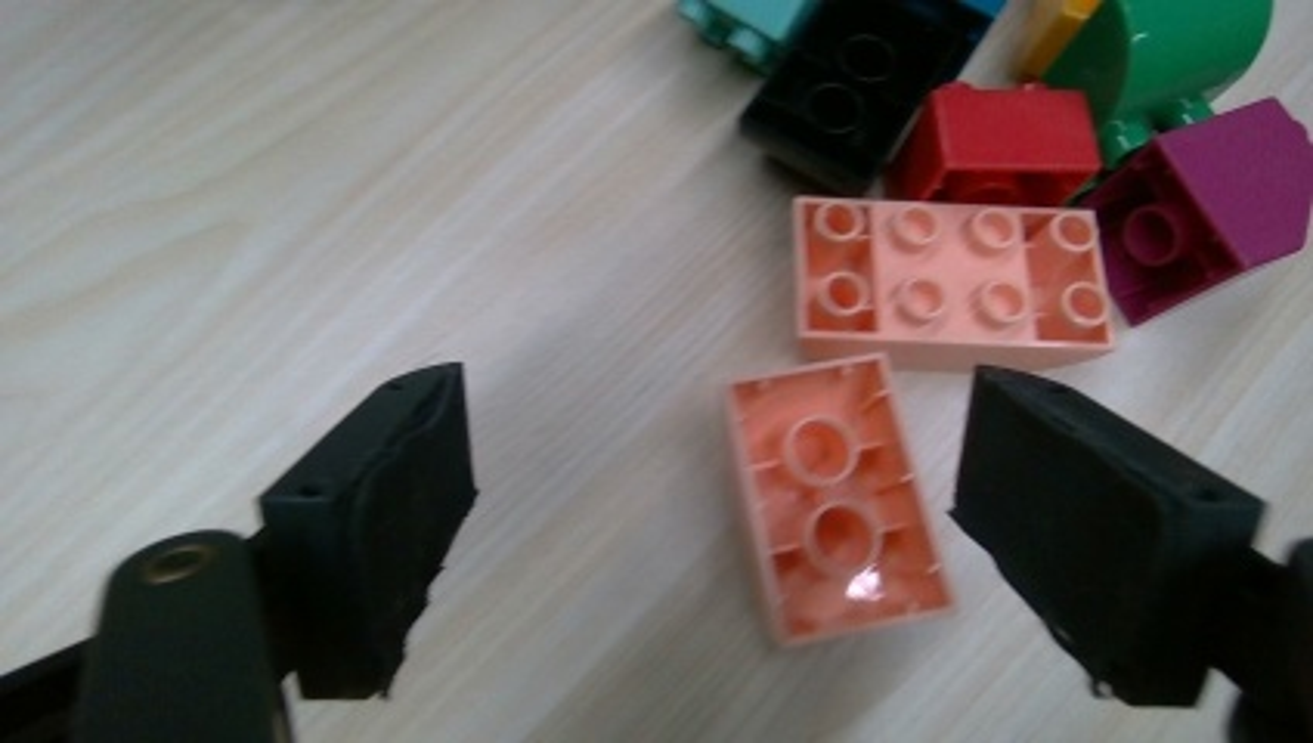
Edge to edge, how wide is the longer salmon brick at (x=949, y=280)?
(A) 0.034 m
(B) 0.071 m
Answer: A
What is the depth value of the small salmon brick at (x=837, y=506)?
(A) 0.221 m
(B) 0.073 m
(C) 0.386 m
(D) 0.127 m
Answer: D
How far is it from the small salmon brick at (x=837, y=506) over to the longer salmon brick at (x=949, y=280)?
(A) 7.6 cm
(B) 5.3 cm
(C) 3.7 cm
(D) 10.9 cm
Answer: B
